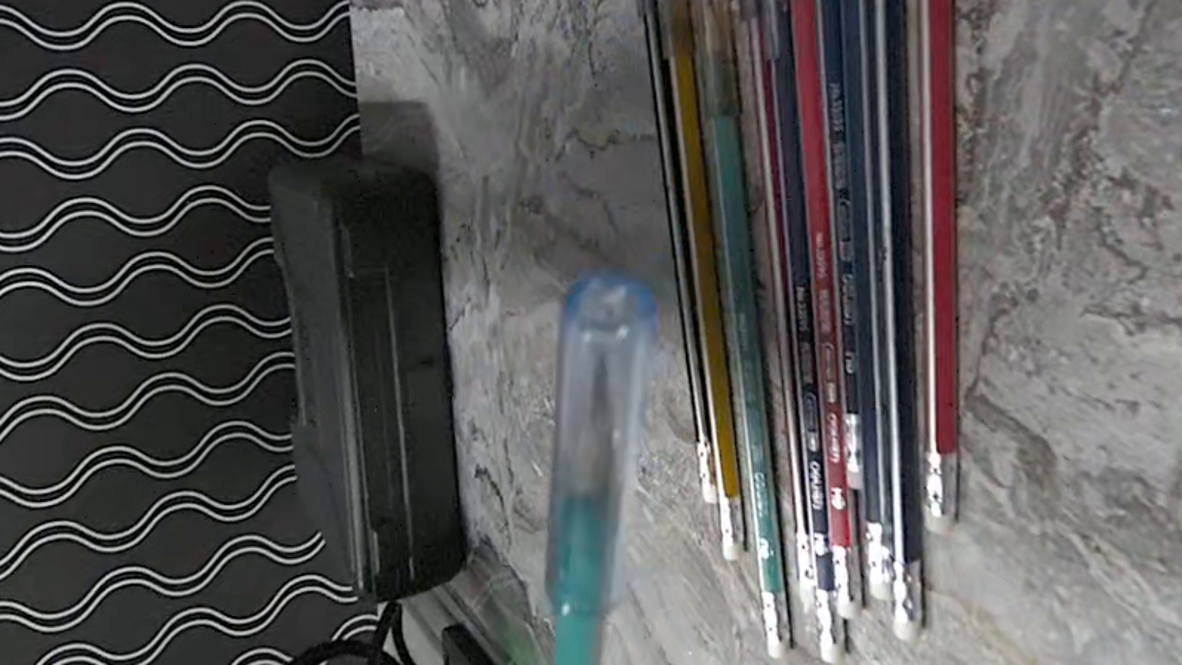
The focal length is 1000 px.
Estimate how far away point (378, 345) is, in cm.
55.3
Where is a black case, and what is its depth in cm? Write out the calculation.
Position in the image: (353, 214)
Edge pixels: (350, 161), (390, 599)
Size in pixels = √((390 − 350)² + (599 − 161)²) = 440 px
Actual size ≈ 23.3 cm
Depth = focal length × actual size / size in pixels = 1000 × 23.3 / 440 = 53.0 cm
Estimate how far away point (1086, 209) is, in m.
0.20
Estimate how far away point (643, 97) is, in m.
0.35
